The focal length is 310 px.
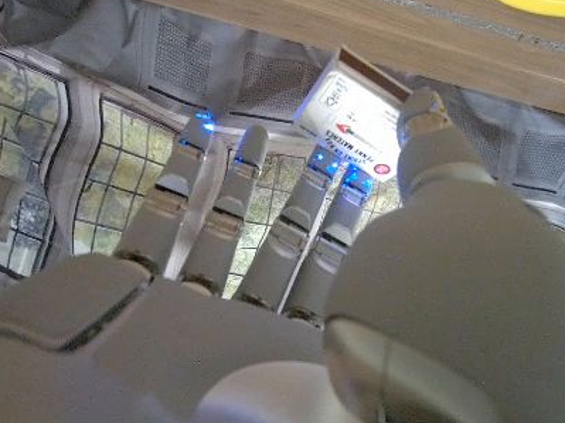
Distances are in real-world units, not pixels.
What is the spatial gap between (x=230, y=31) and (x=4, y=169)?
0.527 metres

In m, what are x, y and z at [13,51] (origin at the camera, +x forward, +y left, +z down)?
(0.581, 0.498, -0.272)

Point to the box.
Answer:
[351,102]

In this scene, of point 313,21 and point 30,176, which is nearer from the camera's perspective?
point 313,21

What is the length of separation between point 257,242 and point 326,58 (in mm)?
383

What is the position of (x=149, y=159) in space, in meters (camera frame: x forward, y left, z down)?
(0.645, 0.274, -0.098)

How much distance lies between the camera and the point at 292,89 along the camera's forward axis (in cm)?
65.2

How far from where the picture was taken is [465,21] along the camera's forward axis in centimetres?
44.3

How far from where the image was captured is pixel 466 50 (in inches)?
20.80

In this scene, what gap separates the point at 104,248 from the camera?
603 mm

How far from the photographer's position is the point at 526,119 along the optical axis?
76.6cm

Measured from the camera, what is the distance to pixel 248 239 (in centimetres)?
65.1

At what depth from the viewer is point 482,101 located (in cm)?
73.9

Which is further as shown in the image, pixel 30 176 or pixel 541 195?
pixel 541 195

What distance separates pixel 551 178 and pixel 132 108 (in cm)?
98.3

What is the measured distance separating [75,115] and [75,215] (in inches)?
7.09

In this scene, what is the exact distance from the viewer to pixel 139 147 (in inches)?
25.11

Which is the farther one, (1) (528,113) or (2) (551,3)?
(1) (528,113)
